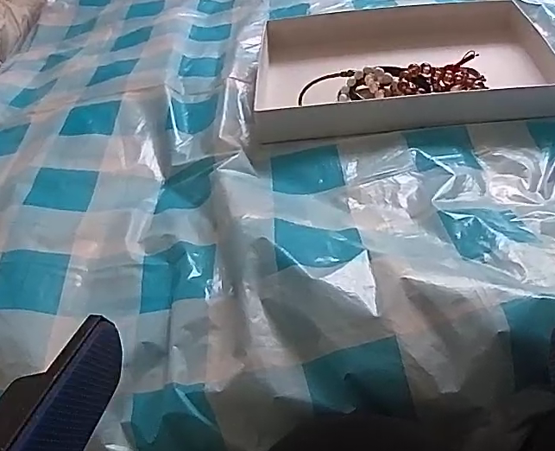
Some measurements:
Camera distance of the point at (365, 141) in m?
0.440

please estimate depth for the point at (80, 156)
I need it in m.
0.468

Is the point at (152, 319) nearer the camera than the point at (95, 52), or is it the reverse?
point at (152, 319)

